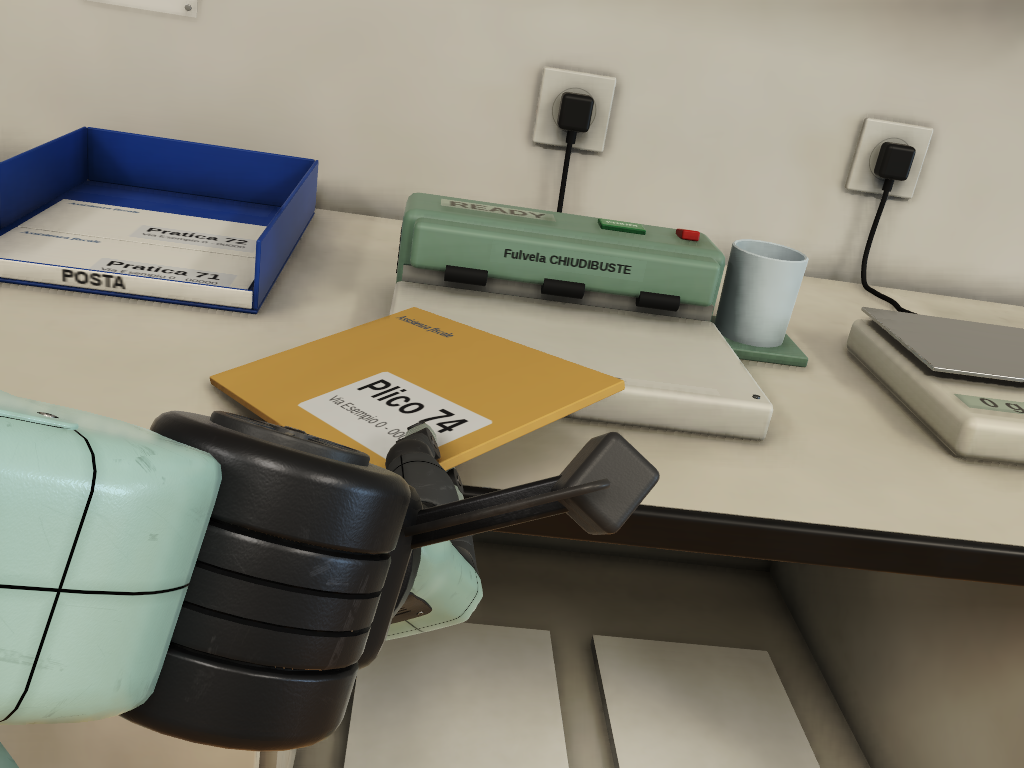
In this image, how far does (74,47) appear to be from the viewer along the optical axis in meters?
1.040

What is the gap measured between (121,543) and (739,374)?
587mm

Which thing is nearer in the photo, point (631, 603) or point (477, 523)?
point (477, 523)

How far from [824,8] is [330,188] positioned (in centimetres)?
59.3

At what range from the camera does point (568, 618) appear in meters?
1.144

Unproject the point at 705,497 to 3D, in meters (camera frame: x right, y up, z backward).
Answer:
(0.121, -0.071, -0.598)

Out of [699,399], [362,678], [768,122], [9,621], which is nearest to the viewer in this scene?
[9,621]

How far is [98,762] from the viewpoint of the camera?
26.18 inches

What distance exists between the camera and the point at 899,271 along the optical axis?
46.98 inches

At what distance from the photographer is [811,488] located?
63.3cm

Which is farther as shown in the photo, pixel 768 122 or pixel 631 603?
pixel 631 603

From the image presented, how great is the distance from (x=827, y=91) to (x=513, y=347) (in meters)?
0.683

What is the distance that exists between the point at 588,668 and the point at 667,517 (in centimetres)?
54.5

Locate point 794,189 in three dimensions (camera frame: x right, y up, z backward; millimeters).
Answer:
(338, 233, -1145)

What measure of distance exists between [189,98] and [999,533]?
2.988ft

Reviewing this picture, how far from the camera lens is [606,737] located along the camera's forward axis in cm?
97.1

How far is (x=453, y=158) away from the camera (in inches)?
43.66

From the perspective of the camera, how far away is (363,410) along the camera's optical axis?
21.67 inches

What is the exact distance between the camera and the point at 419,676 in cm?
99.1

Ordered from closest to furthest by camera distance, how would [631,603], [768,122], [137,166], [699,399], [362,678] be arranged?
1. [699,399]
2. [362,678]
3. [137,166]
4. [768,122]
5. [631,603]

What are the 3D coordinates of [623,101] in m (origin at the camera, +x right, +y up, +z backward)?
(0.127, 0.323, -1.093)

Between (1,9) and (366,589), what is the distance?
1.030 meters
